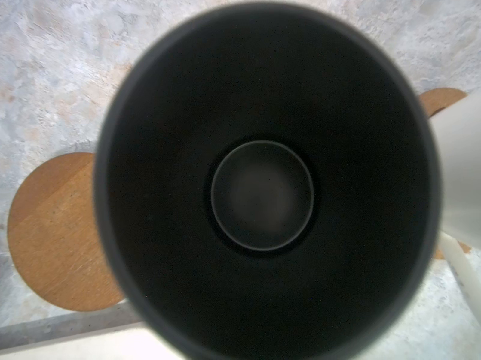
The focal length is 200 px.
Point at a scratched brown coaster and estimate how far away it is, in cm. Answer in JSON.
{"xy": [59, 260], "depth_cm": 14.7}
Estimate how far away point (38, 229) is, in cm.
14.7
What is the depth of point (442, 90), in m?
0.150
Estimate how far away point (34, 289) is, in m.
0.148
